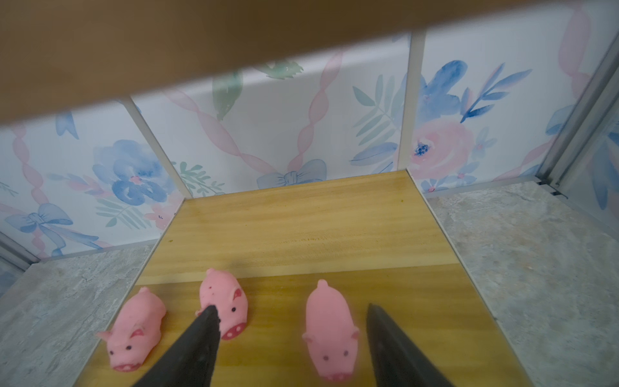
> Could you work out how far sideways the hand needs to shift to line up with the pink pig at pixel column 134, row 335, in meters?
left by 0.107 meters
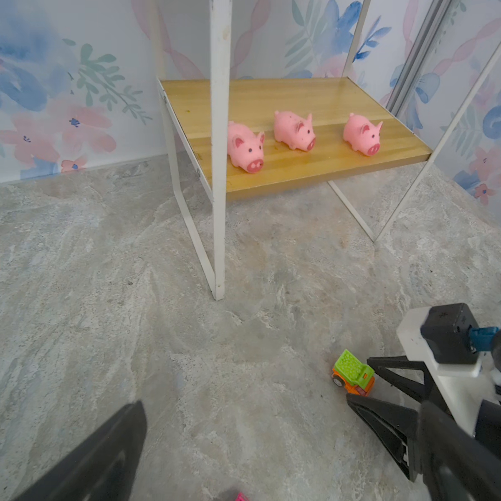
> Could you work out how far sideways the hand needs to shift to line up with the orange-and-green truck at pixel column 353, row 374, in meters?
right by 0.085 meters
